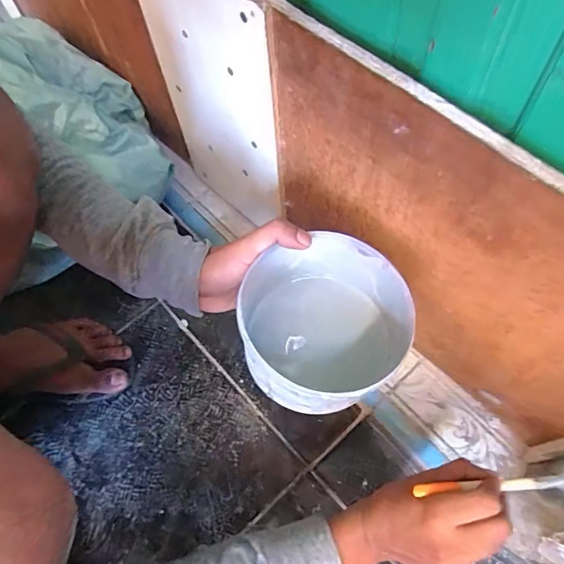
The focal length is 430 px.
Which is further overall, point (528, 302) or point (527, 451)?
point (527, 451)

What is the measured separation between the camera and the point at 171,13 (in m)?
0.437

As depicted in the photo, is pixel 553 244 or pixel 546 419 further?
pixel 546 419

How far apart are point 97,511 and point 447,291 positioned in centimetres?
45.3

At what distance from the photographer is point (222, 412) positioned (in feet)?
1.747

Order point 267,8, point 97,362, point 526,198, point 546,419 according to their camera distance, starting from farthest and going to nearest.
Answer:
point 97,362 > point 546,419 > point 267,8 > point 526,198

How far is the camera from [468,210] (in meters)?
0.308

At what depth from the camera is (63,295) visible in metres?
0.612

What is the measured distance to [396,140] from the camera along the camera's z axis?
12.63 inches

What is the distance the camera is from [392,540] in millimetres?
333

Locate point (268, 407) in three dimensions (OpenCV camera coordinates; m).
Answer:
(-0.015, 0.157, 0.531)

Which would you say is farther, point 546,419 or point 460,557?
point 546,419

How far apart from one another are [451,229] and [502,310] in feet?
0.274

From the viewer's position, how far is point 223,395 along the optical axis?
0.543 meters

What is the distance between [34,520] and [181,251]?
0.224 metres

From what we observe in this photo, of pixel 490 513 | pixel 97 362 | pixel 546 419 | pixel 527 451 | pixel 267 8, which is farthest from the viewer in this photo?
pixel 97 362

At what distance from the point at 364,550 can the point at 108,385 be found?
1.151 ft

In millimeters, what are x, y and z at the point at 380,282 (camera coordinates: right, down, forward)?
(88, 1, 377)

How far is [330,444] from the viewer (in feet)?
1.649

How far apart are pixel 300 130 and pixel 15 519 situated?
0.355 meters

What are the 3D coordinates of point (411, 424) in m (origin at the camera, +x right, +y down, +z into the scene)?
(0.156, 0.171, 0.491)

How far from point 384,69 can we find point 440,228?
0.125 meters

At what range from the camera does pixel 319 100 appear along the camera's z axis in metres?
0.359
